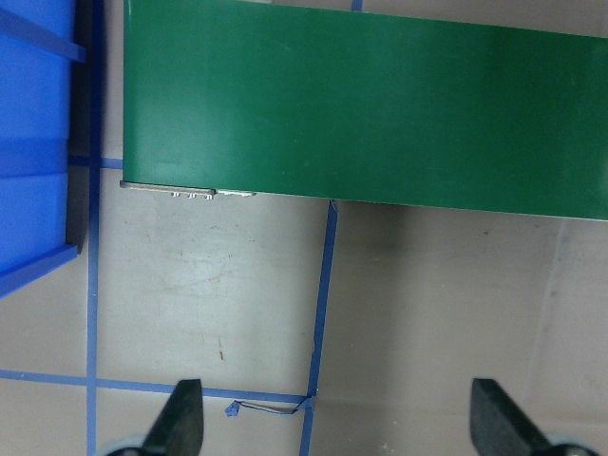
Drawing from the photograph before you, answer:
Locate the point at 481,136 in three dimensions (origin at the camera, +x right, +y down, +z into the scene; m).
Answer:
(0.146, -0.078, 0.369)

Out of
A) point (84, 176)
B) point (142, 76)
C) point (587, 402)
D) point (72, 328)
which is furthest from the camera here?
point (587, 402)

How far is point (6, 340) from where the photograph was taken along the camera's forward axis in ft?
1.536

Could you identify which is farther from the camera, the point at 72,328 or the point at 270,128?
the point at 72,328

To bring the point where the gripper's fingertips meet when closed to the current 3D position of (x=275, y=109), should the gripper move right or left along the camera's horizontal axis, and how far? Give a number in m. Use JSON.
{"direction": "left", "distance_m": 0.038}

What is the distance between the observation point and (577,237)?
46.0cm

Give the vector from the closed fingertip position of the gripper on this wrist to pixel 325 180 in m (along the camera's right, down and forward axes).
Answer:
(0.003, -0.099, 0.211)

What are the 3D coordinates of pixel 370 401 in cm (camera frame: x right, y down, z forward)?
(7.2, 19.1, 49.1)

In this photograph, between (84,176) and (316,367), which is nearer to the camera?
(84,176)

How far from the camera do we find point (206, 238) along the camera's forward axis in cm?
45.2

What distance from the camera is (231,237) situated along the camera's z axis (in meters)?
0.453

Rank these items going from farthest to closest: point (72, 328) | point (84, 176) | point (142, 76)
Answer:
point (72, 328) → point (84, 176) → point (142, 76)

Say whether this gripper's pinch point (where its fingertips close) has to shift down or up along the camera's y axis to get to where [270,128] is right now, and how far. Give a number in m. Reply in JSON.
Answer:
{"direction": "up", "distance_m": 0.141}

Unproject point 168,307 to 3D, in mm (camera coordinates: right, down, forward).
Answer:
(-146, 82, 466)

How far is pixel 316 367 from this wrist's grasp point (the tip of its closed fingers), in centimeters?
33.5

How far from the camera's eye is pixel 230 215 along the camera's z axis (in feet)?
1.470

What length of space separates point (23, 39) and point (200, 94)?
0.129m

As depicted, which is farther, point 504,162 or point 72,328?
point 72,328

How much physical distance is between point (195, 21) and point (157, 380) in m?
0.363

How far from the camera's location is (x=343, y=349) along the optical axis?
479 mm

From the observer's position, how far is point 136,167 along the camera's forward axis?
36.5 cm

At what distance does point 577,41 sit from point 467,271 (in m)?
0.230

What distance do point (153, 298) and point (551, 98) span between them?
41.9 cm

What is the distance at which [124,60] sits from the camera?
0.352m

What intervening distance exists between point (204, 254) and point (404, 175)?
21.7 cm

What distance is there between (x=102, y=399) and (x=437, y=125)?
0.447 meters

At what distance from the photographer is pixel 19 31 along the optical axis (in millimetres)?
312
